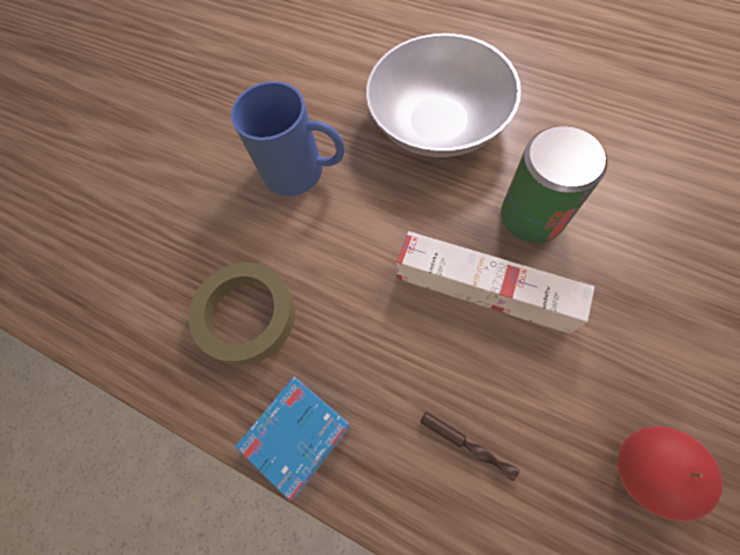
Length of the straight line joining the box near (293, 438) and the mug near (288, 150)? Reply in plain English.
I get 11.5 in.
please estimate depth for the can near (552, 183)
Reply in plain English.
Depth: 14.7 in.
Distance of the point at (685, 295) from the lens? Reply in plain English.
I'd say 17.2 in.
